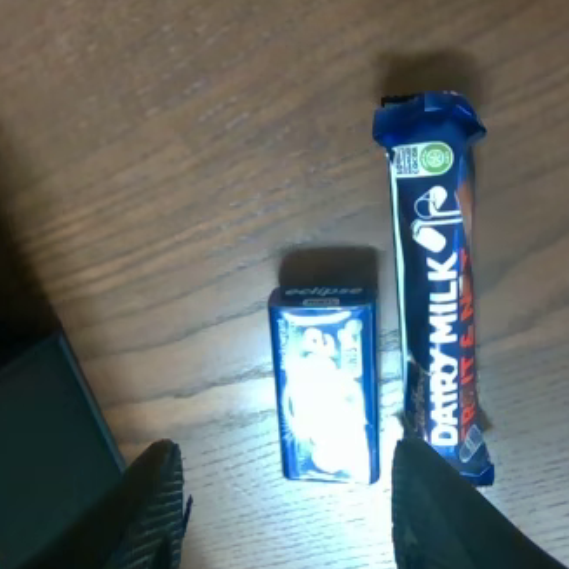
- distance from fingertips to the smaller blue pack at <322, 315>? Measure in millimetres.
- About 109 mm
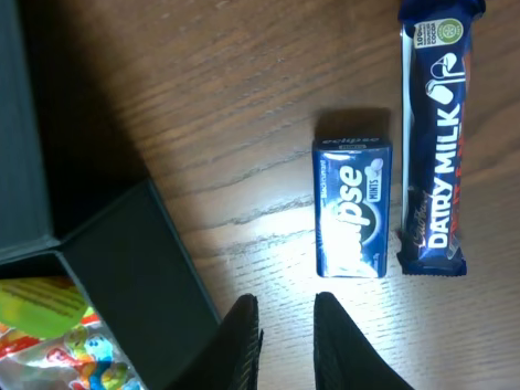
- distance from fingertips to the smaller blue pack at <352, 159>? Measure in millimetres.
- About 99 mm
